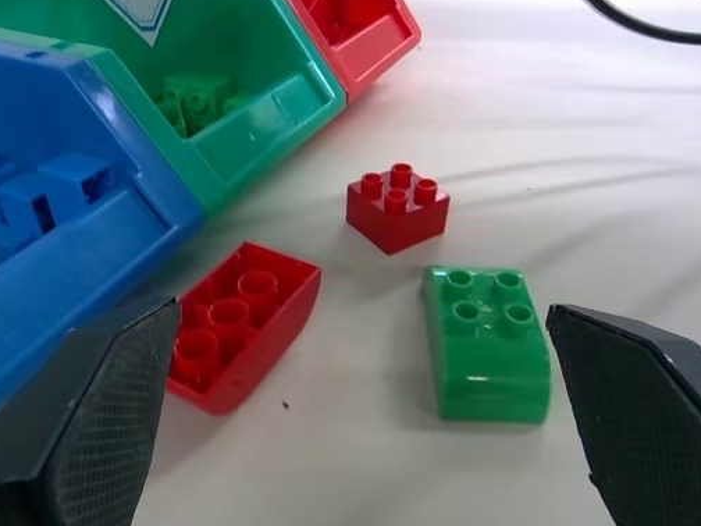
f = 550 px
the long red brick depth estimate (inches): 6.7
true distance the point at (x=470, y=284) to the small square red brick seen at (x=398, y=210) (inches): 2.1
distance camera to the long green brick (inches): 6.4
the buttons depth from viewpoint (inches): Not found
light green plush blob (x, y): No light green plush blob in view
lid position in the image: Lid not visible
